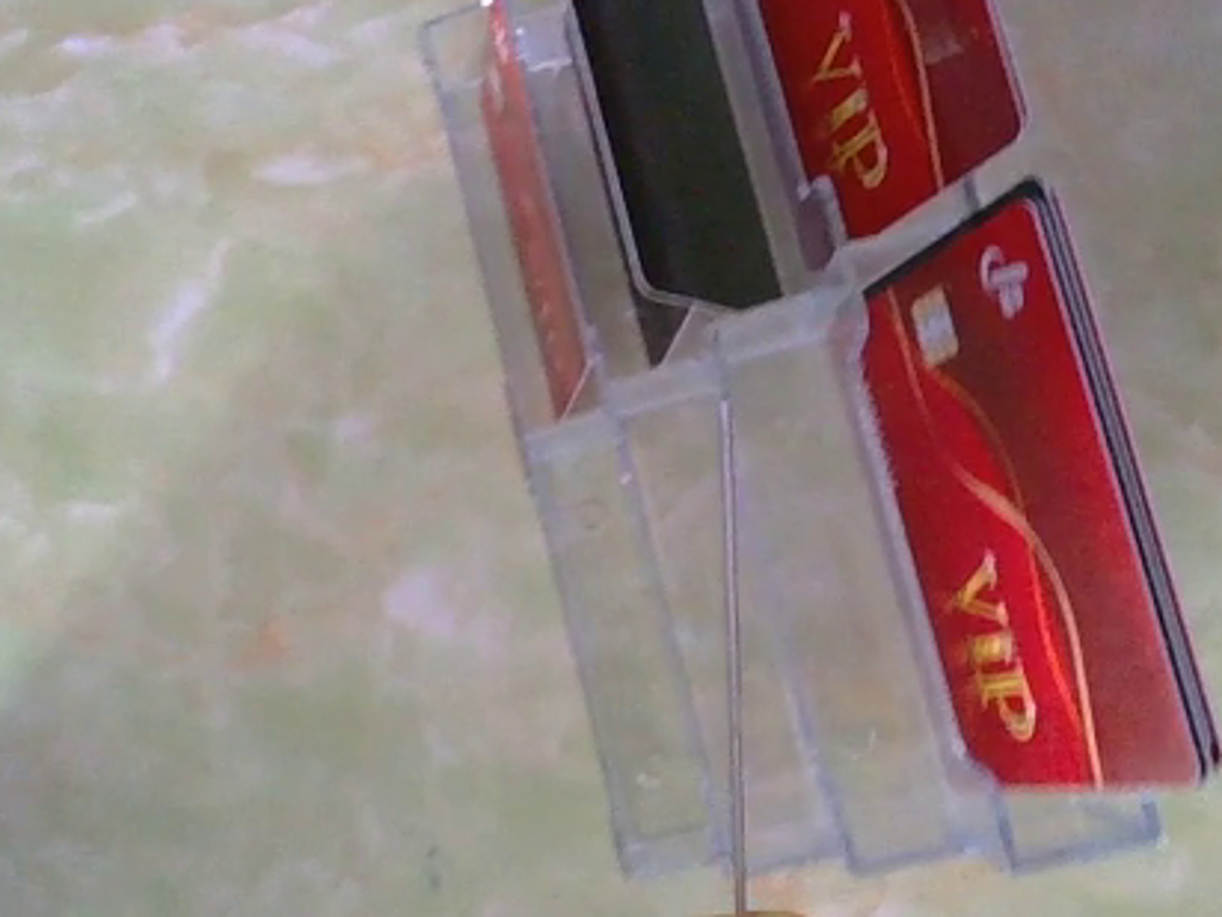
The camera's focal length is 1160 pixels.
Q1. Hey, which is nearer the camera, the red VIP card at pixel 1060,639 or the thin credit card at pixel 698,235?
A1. The red VIP card is the nearer one.

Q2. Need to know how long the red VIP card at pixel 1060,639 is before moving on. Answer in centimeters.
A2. Looks like 8.6 cm.

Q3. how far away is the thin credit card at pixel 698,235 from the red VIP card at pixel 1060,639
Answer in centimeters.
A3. Roughly 9.2 cm in a straight line.

